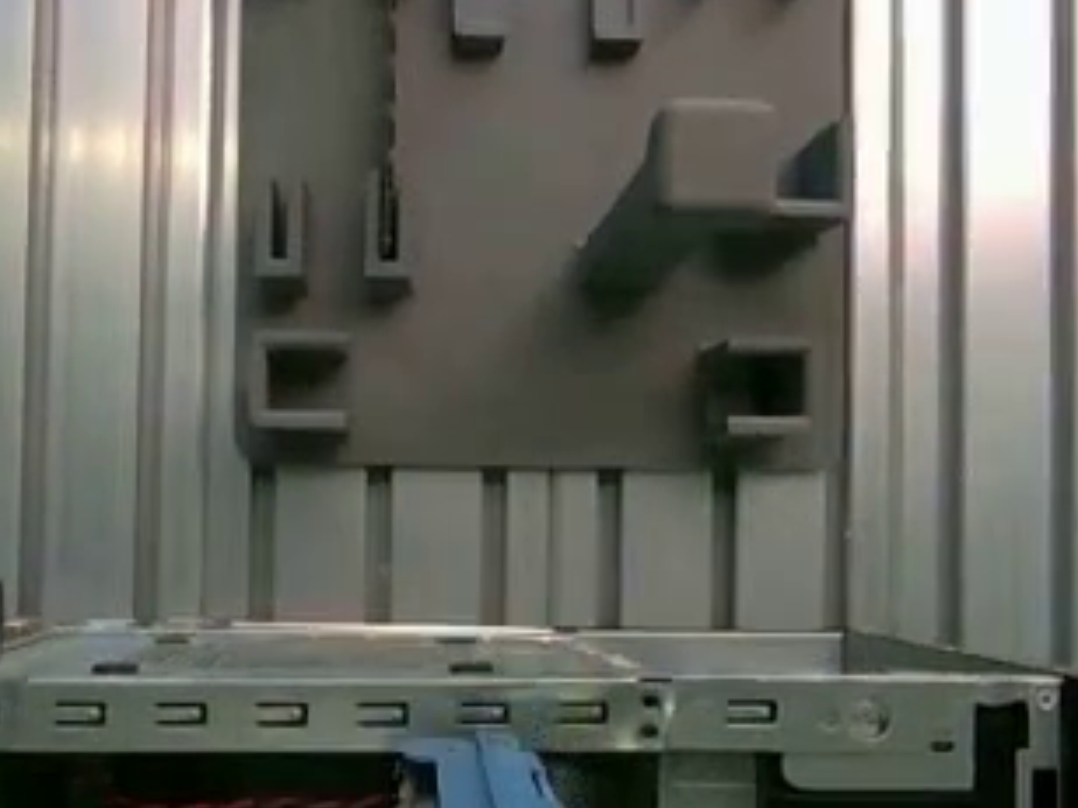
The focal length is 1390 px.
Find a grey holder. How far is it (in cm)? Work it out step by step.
Position in the image: (547, 68)
Endpoints: (243, 153), (841, 153)
Span in pixels = 841 - 243 = 598 px
Physical span ≈ 19.9 cm
Depth = focal length * physical span / span in pixels = 1390 * 19.9 / 598 = 46.3 cm
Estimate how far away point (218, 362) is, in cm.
47.6
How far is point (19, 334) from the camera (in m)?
0.475
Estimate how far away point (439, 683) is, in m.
0.305
